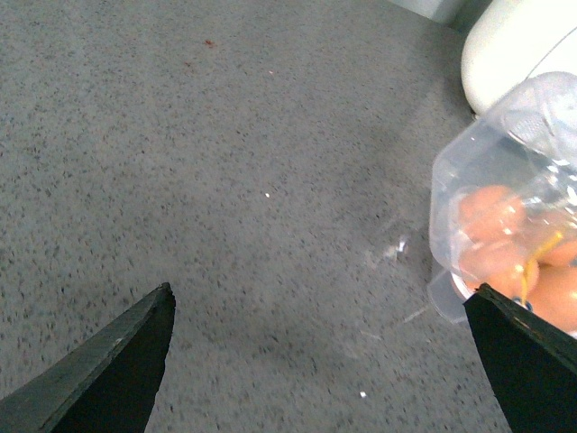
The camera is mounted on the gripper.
- the surface at (x=306, y=207) compared to the surface at (x=316, y=97), nearer: surface at (x=306, y=207)
- the surface at (x=29, y=233) camera distance (cm): 20.6
- camera depth of the surface at (x=215, y=172) (cm): 26.8
- the surface at (x=360, y=309) camera depth (cm): 23.5
- range the surface at (x=250, y=257) to the surface at (x=360, y=309) (cm): 7.9
- camera range to the surface at (x=250, y=257) (cm): 23.5
- the surface at (x=307, y=230) depth value (cm): 26.0
